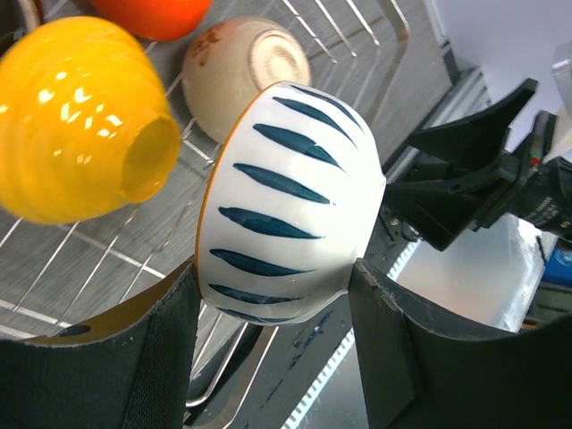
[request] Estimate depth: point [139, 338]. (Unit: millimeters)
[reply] 76 mm
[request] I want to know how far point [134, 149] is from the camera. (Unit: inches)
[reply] 7.4 in
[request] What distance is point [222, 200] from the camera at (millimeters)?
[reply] 114 mm
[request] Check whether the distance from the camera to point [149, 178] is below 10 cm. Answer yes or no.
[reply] no
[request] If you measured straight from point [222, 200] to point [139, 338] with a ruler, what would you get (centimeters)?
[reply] 5.0 cm
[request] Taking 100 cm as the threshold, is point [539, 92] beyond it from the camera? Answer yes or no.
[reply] no
